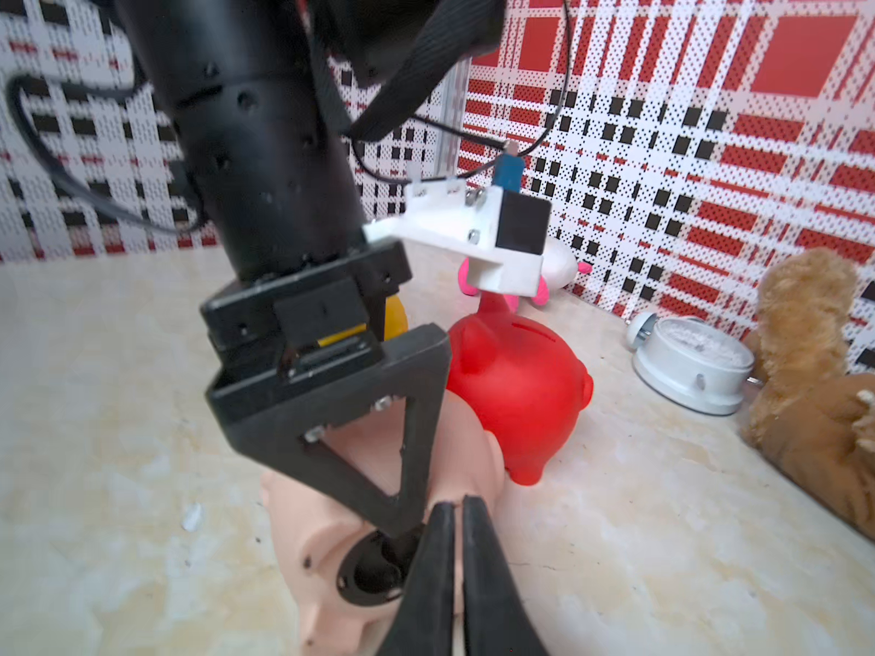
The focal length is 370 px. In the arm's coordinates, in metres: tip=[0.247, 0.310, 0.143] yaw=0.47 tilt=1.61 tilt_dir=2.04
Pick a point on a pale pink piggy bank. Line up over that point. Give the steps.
Pale pink piggy bank: pixel (343, 566)
Spot straight below the gripper: (456, 531)
Error right in the picture ≈ -0.037 m
Error up in the picture ≈ 0.032 m, after correcting for the viewing angle (in raw pixels, the point is below the landing spot)
Picture right, in the arm's axes = (cos(yaw), sin(yaw)) = (cos(0.47), sin(0.47)) = (0.892, 0.453)
Picture up, in the arm's axes = (-sin(yaw), cos(yaw)) = (-0.453, 0.892)
Move = error right × picture right + error up × picture up = -0.037 × (0.892, 0.453) + 0.032 × (-0.453, 0.892) = (-0.048, 0.012) m
Target = tip + move = (0.247, 0.310) + (-0.048, 0.012) = (0.199, 0.322) m
Length of the move = √((-0.048)² + 0.012²) = 0.049 m
Lined up before moving (within 0.02 m)? 0.049 ≥ 0.02, so no
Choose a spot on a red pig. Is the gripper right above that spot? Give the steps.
Red pig: pixel (518, 374)
Spot straight below the gripper: (456, 531)
Error right in the picture ≈ 0.044 m
Error up in the picture ≈ 0.133 m
Picture right, in the arm's axes = (cos(yaw), sin(yaw)) = (cos(0.47), sin(0.47)) = (0.892, 0.453)
Picture up, in the arm's axes = (-sin(yaw), cos(yaw)) = (-0.453, 0.892)
Move = error right × picture right + error up × picture up = 0.044 × (0.892, 0.453) + 0.133 × (-0.453, 0.892) = (-0.021, 0.139) m
Target = tip + move = (0.247, 0.310) + (-0.021, 0.139) = (0.226, 0.449) m
Length of the move = √((-0.021)² + 0.139²) = 0.141 m
Lined up (within 0.02 m)? 0.141 ≥ 0.02, so no
